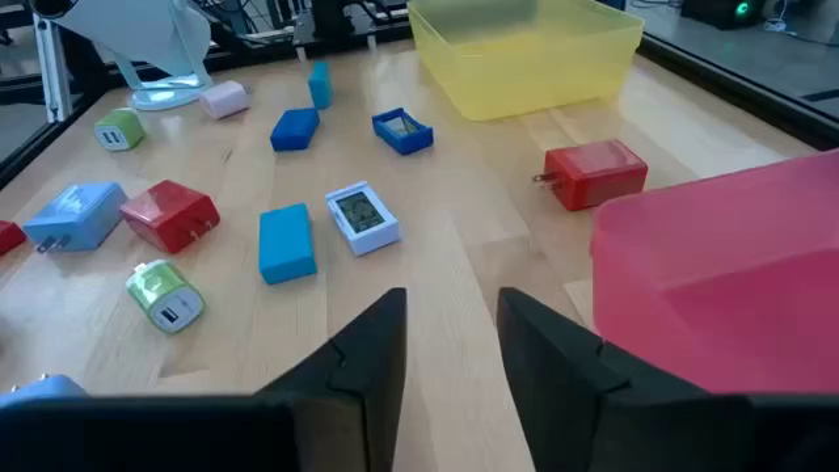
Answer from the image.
After rotating this photo by 180 degrees, is the red plug block seen at (171, 214) to the right or left of the digital display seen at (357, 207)?
Answer: right
Would choosing the digital display be an error if the request was for whichever of the digital display and the red plug block seen at (171, 214) is further right in the image?
Answer: no
